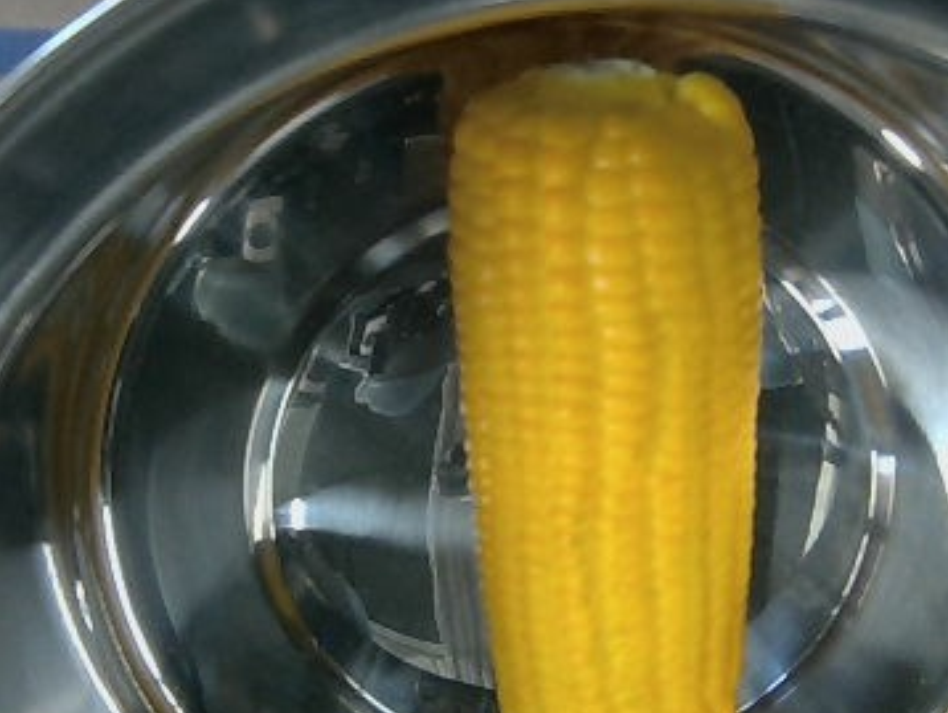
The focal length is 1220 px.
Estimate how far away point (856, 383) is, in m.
0.25
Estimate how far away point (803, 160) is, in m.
0.22
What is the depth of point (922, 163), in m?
0.21
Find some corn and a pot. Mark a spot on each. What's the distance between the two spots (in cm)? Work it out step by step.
Corn: pixel (605, 205), depth ≈ 18.0 cm
Pot: pixel (109, 481), depth ≈ 23.8 cm
Gap in the image plane ≈ 10.2 cm
Depth gap = 23.8 - 18.0 = 5.8 cm
Distance = sqrt(gap in the image plane^2 + depth gap^2) = sqrt(10.2^2 + 5.8^2) = 11.7 cm
